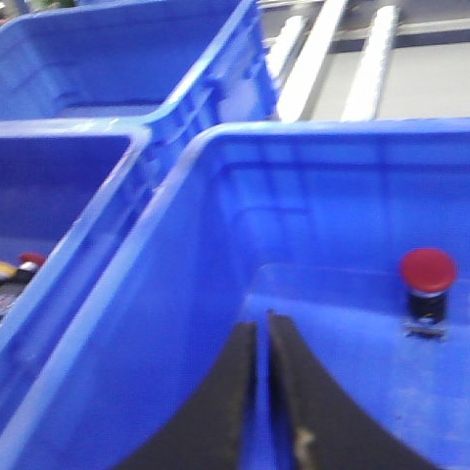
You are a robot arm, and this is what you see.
If this photo were rotated 180 degrees, which side would the dark red domed push button at x=428, y=269 be on, left or right?
Answer: left
If a curtain were drawn across the photo starting from the left edge, would the dark red domed push button at x=428, y=269 be hidden before the centre is?
Answer: no
